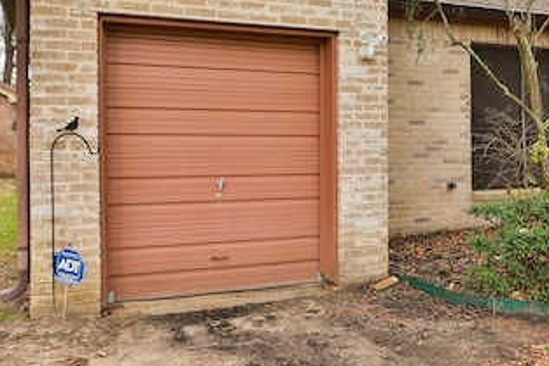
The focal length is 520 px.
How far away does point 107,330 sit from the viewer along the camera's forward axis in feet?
13.5

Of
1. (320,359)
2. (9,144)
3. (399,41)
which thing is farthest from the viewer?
(9,144)

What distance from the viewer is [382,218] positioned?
513 centimetres

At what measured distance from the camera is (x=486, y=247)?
4.54 m

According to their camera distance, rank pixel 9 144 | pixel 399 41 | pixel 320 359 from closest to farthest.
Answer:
pixel 320 359 < pixel 399 41 < pixel 9 144

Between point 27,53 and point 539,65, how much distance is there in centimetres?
690

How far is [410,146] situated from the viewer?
684cm

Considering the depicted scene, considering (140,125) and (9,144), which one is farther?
(9,144)

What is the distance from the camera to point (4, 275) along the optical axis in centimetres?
568

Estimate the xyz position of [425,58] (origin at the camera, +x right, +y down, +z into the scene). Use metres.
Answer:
(2.05, -1.69, 6.87)

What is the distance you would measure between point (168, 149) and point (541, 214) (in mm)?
3252

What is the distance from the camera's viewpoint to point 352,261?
5060 mm

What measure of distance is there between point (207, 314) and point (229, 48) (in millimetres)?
2330

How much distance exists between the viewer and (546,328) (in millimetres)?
4097

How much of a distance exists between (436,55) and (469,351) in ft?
14.5

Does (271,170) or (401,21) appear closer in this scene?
(271,170)

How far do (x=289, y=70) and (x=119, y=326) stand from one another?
2.65 m

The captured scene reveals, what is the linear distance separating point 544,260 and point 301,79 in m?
2.65

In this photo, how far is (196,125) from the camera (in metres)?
4.66

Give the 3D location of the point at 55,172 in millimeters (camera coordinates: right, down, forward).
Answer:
(-1692, -97, 4112)

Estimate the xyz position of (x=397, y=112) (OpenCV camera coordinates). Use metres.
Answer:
(1.62, -0.93, 6.72)

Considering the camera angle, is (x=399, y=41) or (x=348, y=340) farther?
(x=399, y=41)

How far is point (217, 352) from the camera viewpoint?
3721mm
